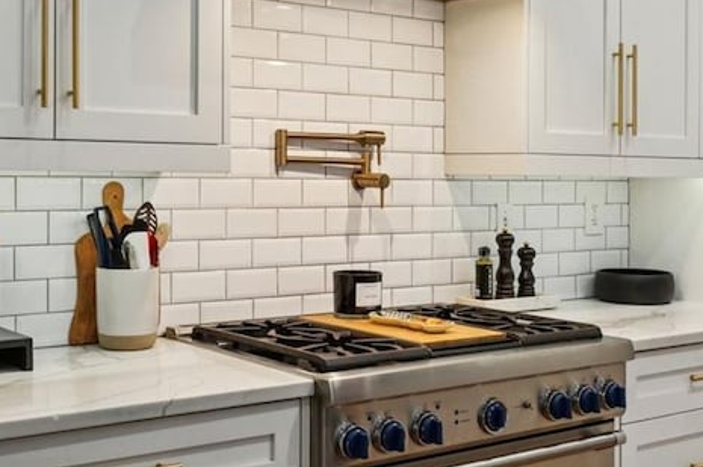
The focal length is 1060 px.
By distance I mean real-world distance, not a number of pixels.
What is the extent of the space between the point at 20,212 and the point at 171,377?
0.63m

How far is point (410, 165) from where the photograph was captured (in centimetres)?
316

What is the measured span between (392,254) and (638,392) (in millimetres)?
810

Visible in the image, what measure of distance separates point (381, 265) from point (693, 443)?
1.00 m

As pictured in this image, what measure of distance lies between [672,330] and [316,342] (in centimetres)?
107

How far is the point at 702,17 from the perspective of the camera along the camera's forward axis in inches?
133

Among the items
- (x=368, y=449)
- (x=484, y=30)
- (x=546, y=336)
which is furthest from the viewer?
(x=484, y=30)

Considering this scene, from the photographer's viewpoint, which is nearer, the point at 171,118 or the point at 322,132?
the point at 171,118

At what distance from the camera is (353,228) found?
9.98 feet

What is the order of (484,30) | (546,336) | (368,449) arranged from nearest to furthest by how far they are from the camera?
(368,449) → (546,336) → (484,30)

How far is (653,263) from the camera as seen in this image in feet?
12.0

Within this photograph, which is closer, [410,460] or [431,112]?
[410,460]

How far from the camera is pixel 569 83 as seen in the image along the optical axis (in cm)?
308

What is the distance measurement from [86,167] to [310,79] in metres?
0.89

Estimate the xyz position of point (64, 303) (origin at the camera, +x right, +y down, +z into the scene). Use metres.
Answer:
(-0.69, 0.17, 2.55)

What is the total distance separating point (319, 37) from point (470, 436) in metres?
1.23

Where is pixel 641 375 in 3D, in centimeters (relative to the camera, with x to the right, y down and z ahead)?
(76, 37, 276)

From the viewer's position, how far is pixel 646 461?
9.14 feet

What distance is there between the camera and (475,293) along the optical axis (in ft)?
10.8

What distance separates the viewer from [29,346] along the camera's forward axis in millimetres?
2235

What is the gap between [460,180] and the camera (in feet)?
10.7

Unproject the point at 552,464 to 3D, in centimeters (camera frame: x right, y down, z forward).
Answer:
(48, 55, 250)

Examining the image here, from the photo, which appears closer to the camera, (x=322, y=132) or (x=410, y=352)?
(x=410, y=352)
